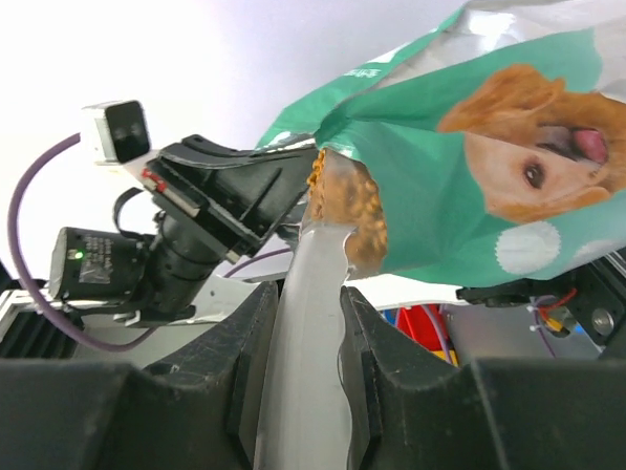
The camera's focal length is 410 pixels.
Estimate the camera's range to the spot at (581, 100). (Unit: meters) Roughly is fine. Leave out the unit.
0.21
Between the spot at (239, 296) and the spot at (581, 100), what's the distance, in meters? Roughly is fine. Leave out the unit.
0.41
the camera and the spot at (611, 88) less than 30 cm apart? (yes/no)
yes
